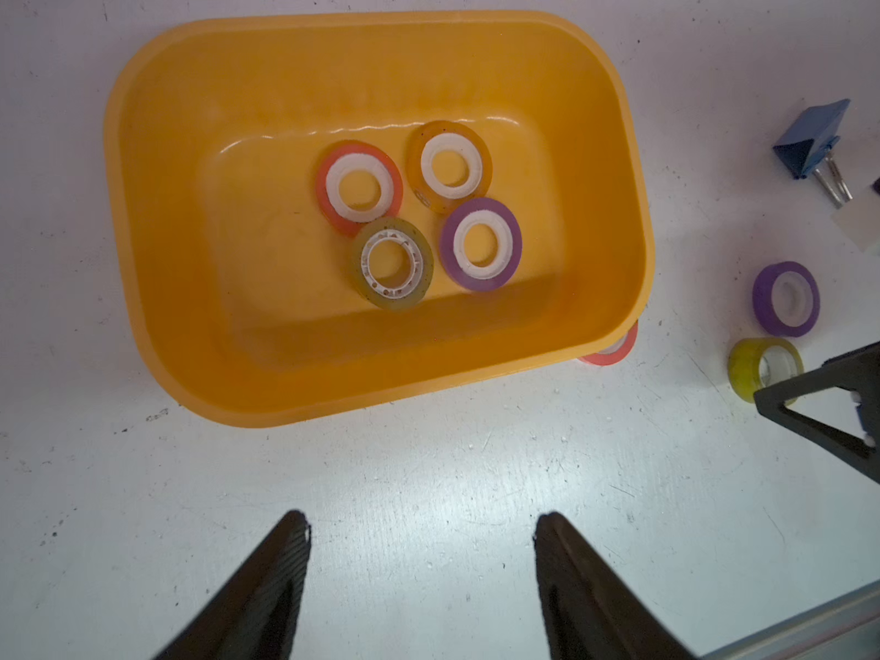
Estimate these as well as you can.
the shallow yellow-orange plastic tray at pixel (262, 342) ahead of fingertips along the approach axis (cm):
13
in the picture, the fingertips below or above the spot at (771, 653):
above
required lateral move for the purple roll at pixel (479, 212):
right
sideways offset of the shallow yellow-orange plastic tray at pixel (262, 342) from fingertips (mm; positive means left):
91
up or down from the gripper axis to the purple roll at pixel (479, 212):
up
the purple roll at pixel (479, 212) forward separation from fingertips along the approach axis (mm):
173
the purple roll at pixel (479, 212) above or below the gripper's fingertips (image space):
above
